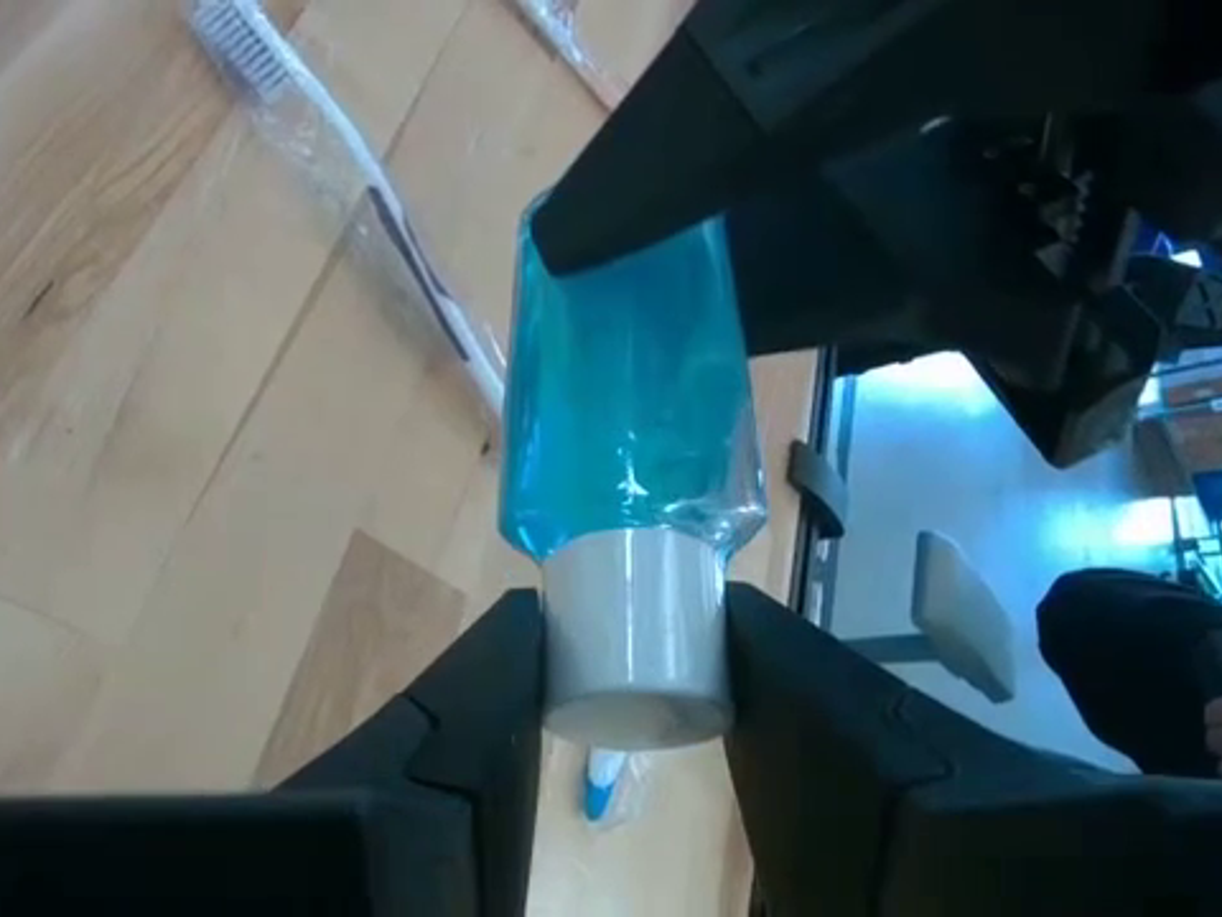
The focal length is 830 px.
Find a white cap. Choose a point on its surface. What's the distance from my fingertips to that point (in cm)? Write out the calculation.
Where the fingertips would meet: at (634, 610), depth ≈ 11.0 cm
White cap: at (635, 576), depth ≈ 9.2 cm
Forward = object depth - fingertip depth = 9.2 - 11.0 = -1.8 cm
Right of the fingertips ≈ -0.1 cm
Down from the fingertips ≈ -0.7 cm
Total distance = sqrt(forward^2 + right^2 + down^2) = sqrt((-1.8)^2 + (-0.1)^2 + (-0.7)^2) = 1.9 cm
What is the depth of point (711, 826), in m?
0.333
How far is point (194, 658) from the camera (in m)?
0.200
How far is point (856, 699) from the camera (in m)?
0.073
